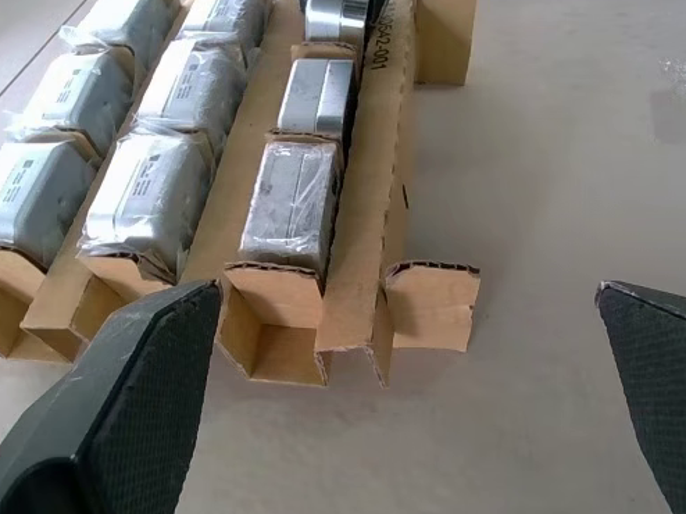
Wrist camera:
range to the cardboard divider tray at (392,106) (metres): 0.190
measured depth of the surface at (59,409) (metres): 0.062
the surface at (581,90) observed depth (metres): 0.233
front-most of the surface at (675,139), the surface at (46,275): surface at (46,275)
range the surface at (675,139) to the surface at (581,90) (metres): 0.044
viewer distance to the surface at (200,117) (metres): 0.185
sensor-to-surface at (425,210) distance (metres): 0.204
